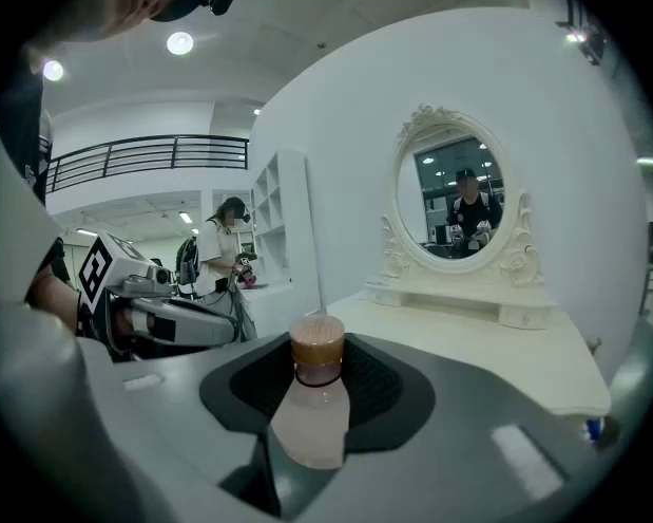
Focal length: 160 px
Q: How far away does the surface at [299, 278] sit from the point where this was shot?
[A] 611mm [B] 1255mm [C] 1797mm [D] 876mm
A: B
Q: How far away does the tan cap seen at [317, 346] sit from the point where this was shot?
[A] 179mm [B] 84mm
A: B
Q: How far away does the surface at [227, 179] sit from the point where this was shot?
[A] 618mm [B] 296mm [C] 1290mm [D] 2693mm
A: D
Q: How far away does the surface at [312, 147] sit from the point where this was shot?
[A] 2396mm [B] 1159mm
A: B
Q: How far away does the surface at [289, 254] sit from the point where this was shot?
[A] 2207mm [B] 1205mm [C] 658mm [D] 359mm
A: B
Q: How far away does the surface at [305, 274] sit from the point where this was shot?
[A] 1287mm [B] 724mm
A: A
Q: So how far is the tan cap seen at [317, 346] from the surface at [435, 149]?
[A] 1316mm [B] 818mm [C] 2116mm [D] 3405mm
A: B
